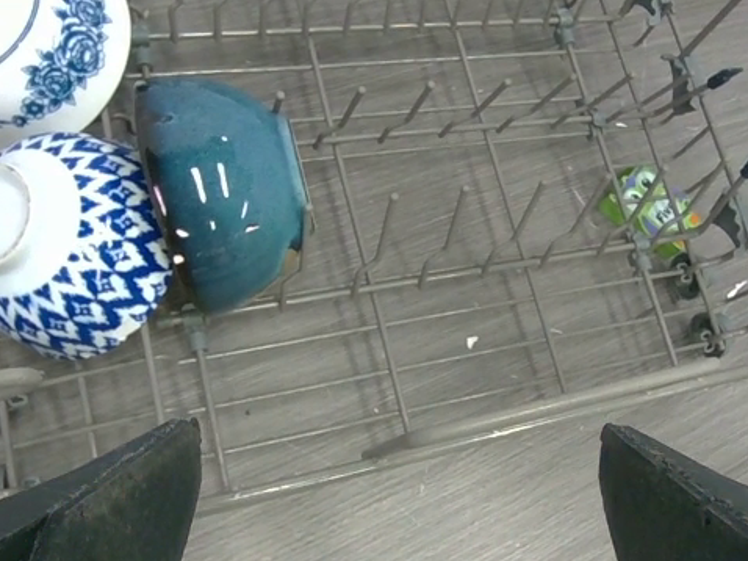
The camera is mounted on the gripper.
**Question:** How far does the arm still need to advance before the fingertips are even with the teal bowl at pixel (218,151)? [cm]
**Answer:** around 18 centimeters

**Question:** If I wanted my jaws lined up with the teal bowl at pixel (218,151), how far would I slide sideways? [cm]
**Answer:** left 8 centimeters

